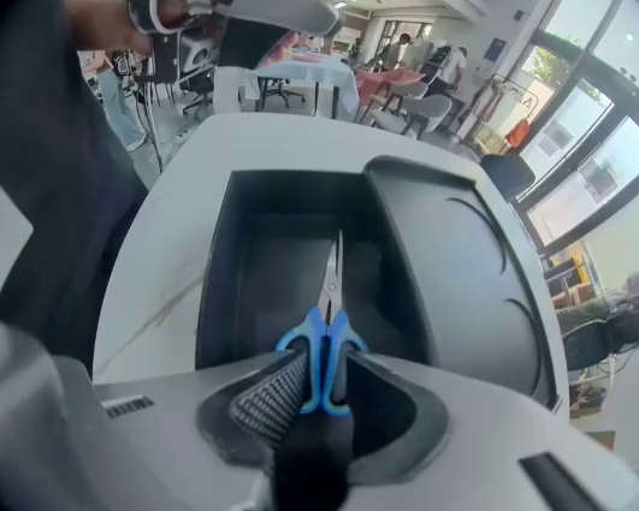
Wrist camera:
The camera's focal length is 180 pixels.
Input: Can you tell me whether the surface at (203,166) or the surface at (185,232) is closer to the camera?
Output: The surface at (185,232).
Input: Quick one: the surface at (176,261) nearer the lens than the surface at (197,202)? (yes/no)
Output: Yes.
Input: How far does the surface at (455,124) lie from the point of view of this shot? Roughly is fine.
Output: ~240cm.
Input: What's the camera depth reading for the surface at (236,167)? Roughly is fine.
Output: ~22cm.
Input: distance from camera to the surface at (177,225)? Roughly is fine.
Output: ~17cm.
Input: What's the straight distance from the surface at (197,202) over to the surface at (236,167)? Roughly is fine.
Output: ~7cm.
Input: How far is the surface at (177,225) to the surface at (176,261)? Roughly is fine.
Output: ~5cm.
